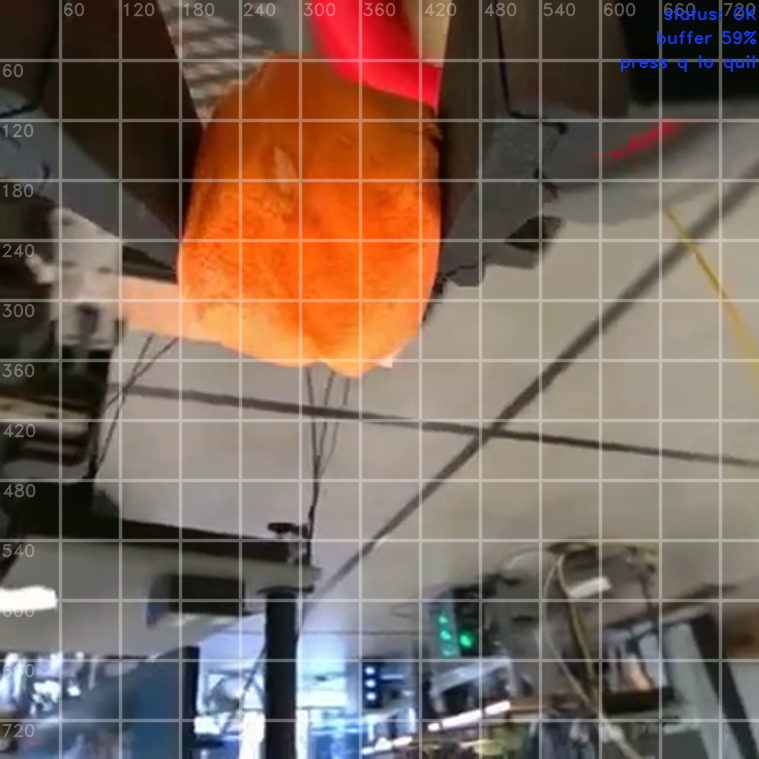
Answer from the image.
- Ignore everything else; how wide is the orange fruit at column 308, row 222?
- 34 mm
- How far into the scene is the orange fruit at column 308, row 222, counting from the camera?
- 89 mm
